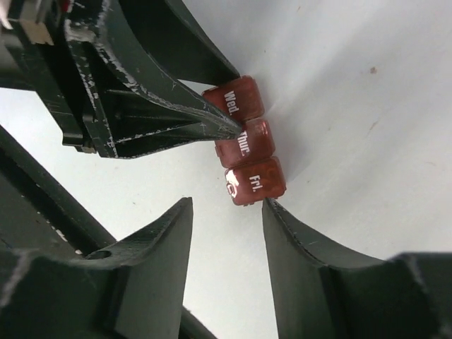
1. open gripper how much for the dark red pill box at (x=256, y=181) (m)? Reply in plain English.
About 0.027 m.
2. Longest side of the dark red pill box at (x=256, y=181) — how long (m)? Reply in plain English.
Roughly 0.041 m at its longest.
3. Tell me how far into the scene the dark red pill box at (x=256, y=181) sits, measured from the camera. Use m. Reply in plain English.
About 0.196 m from the camera.
